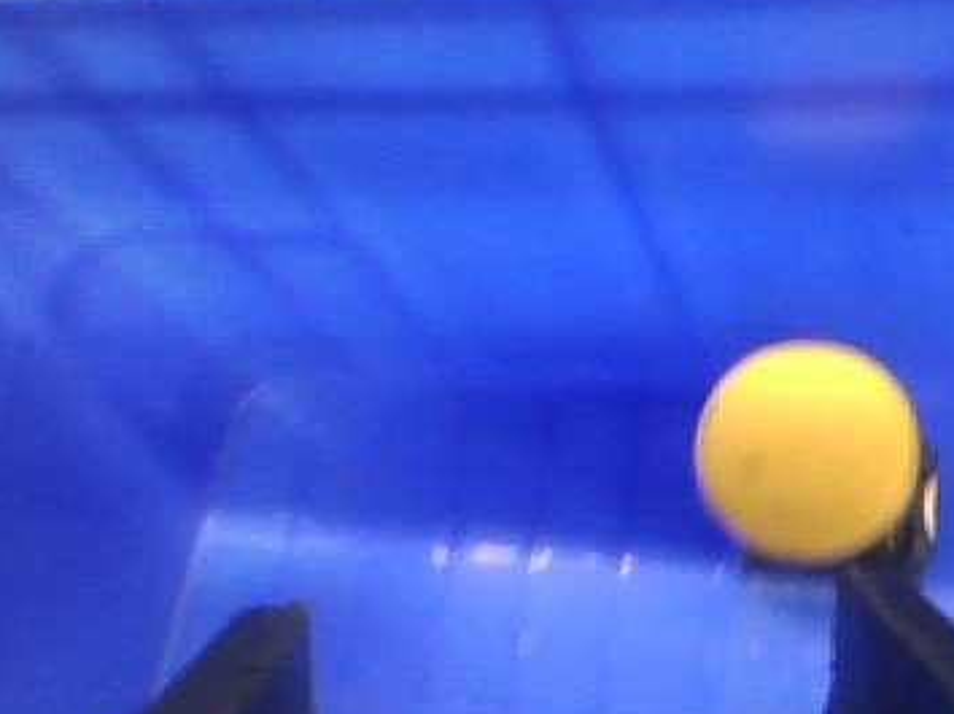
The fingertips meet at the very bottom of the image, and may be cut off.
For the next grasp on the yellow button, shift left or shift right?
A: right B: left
A
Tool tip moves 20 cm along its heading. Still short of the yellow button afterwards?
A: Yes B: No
B
